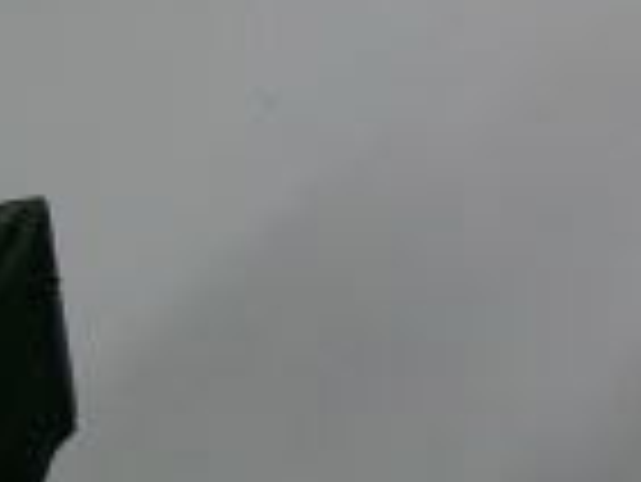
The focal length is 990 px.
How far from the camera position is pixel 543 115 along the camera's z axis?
0.691 feet

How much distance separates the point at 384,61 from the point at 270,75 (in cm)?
2.6

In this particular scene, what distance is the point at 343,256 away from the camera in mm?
205

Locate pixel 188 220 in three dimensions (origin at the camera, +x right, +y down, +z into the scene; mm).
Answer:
(-27, -4, 215)

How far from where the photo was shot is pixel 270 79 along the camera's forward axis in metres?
0.227

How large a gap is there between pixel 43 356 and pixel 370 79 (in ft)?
0.468

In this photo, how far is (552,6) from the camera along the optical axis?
223mm

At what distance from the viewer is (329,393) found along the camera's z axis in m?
0.192

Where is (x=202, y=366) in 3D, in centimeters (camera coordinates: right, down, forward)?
(-2.2, 2.4, 20.0)

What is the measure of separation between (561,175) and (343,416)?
0.221 ft

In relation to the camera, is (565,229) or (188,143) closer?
(565,229)

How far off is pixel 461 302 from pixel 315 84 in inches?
2.46

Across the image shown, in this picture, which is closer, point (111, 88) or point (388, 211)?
point (388, 211)

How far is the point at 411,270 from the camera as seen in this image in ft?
0.658

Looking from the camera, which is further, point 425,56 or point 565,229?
point 425,56

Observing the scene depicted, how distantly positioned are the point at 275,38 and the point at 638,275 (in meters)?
0.100

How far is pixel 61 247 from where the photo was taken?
217 mm

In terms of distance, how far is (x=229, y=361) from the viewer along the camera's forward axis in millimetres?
199

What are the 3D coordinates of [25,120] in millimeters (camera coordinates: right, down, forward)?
(-64, -27, 233)

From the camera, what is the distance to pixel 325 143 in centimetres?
21.7
